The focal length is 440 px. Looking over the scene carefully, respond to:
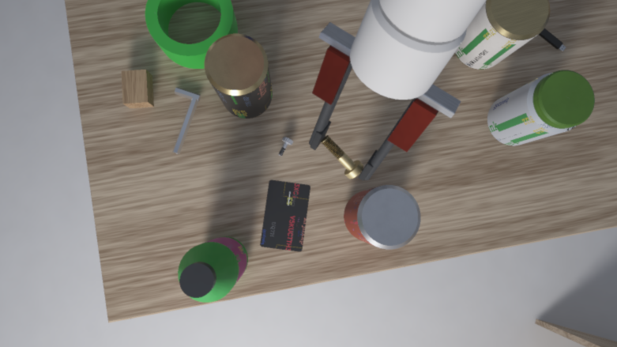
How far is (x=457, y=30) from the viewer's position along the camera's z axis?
242 millimetres

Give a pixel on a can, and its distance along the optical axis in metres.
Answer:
(505, 23), 0.484 metres

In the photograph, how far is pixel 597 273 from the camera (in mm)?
1281

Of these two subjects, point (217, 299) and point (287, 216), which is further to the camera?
point (287, 216)

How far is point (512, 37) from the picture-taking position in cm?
48.6

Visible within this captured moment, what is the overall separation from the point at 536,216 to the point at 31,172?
126.0cm

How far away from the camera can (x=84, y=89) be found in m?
0.57

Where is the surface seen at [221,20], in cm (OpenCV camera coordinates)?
(-10.5, -18.5, 53.5)

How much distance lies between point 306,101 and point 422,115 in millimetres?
288

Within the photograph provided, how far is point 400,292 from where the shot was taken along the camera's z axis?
1252mm

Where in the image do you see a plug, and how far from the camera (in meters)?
(552, 39), 0.595 meters

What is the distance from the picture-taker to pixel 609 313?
50.08 inches

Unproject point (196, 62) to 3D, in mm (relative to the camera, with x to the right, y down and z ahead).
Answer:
(-140, -139, 554)

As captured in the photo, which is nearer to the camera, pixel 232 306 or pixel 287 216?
pixel 287 216

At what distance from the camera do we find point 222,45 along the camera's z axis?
45.6cm

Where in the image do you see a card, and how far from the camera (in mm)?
(285, 216), 564 mm

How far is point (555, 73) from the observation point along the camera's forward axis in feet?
1.53

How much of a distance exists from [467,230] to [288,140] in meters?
0.26

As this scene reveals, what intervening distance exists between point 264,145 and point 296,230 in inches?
4.59

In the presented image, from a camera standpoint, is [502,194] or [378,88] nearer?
[378,88]
